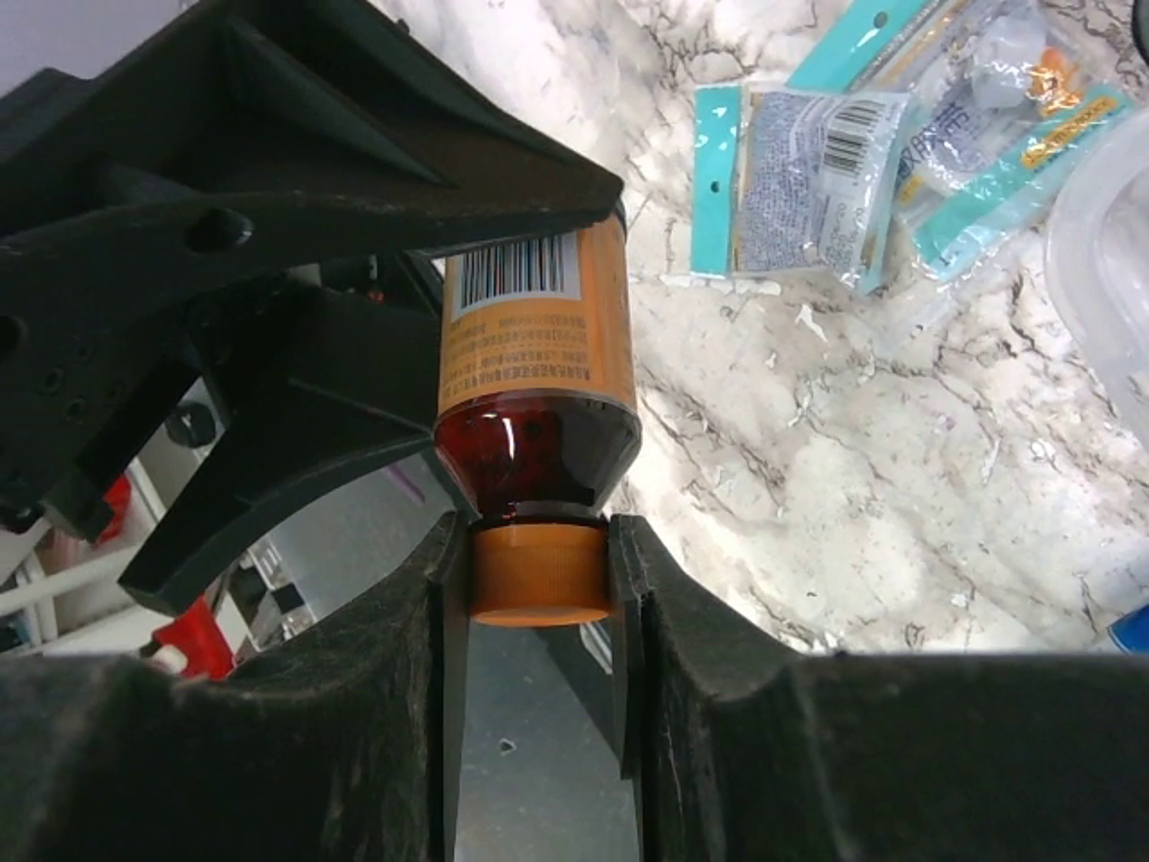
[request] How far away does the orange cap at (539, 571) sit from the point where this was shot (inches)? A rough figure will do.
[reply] The orange cap at (539, 571) sits about 5 in away.
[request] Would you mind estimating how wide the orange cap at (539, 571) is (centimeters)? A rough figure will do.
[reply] 2 cm, roughly.
